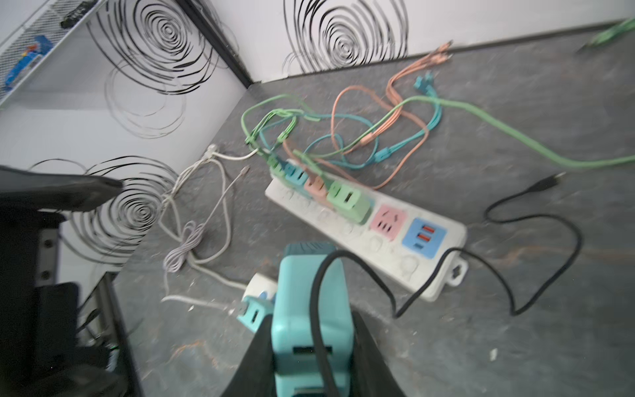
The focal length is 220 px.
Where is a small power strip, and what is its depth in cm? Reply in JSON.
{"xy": [402, 239], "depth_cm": 24.7}
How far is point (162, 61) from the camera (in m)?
0.65
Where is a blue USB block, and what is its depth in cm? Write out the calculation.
Location: (424, 237)
Opposite edges: (416, 252), (431, 223)
Apparent size = sqrt((431 - 416)**2 + (252 - 223)**2) = 33 px
True size ~ 3.4 cm
Depth = focal length * true size / apparent size = 220 * 3.4 / 33 = 22.7 cm
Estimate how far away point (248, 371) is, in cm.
6.3
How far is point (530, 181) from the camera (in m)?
0.24
